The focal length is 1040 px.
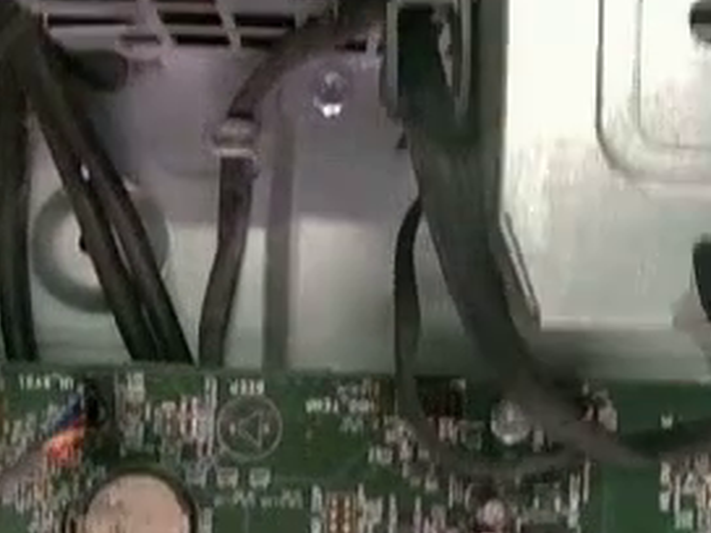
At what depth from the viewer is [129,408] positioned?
199mm

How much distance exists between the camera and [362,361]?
213mm

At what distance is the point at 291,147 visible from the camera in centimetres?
21.7

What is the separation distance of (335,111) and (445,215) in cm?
9.0

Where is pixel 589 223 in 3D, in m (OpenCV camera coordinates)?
(0.027, -0.005, 0.120)

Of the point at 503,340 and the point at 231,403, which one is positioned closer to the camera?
the point at 503,340

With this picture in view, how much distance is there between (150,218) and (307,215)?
33 millimetres

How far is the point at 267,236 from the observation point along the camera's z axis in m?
0.217

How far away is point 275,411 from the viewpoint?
0.200 m

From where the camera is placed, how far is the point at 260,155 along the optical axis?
0.713 feet

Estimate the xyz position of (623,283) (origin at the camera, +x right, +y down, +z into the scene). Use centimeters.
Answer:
(3.1, 0.2, 12.0)

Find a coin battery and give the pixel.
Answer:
(134, 526)

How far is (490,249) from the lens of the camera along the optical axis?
0.130 metres

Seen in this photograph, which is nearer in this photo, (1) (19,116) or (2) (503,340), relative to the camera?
(2) (503,340)

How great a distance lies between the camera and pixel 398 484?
20.0 centimetres

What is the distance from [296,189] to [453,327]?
0.142 ft

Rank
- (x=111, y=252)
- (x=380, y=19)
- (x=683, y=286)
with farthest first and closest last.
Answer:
(x=111, y=252), (x=380, y=19), (x=683, y=286)
